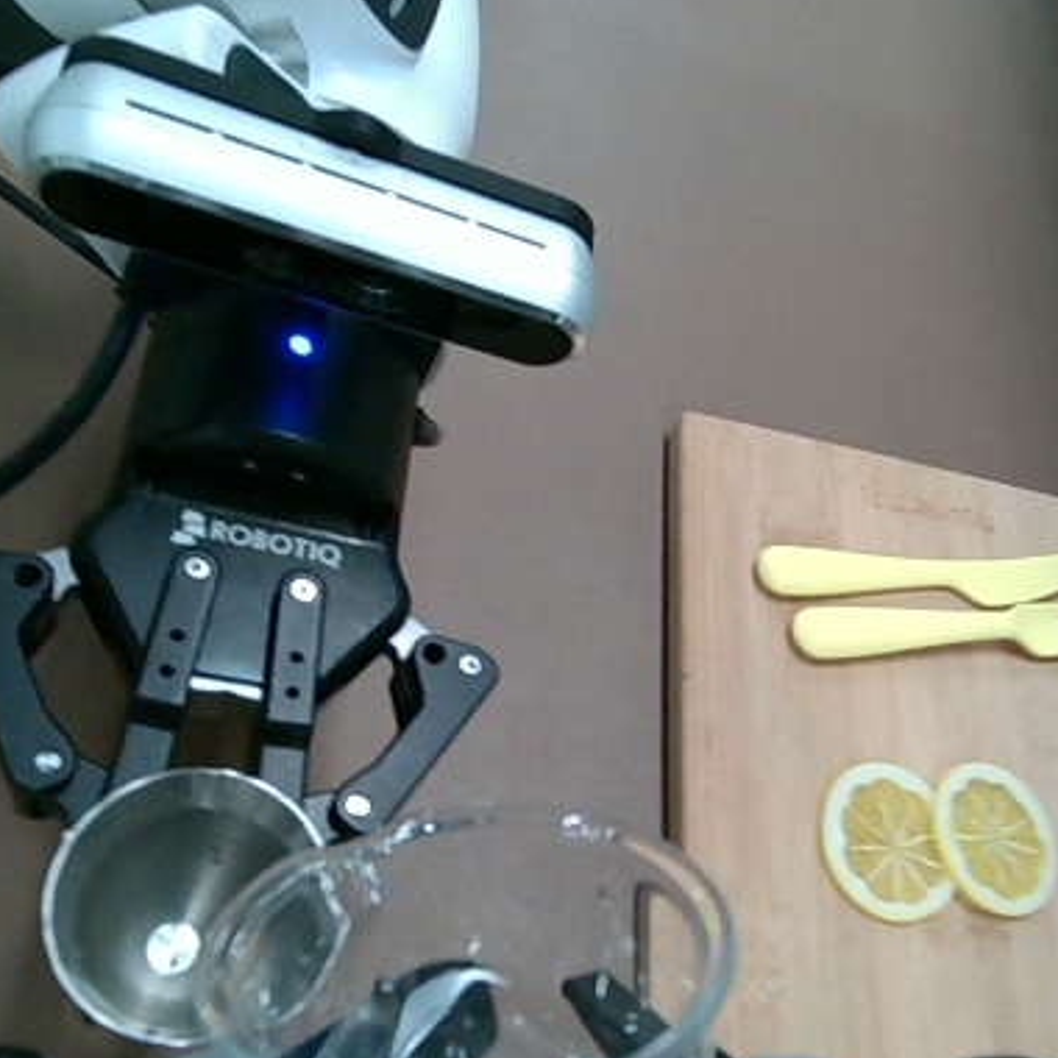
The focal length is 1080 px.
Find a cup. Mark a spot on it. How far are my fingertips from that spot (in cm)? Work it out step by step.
Where the fingertips would meet: at (529, 997), depth ≈ 16.4 cm
Cup: at (460, 1006), depth ≈ 15.2 cm
Ahead = object depth - fingertip depth = 15.2 - 16.4 = -1.2 cm
Right of the fingertips ≈ -0.9 cm
Down from the fingertips ≈ -0.3 cm
Distance = √(ahead² + right² + down²) = √((-1.2)² + (-0.9)² + (-0.3)²) = 1.5 cm
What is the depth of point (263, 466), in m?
0.241
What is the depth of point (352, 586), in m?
0.250
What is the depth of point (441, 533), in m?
0.419
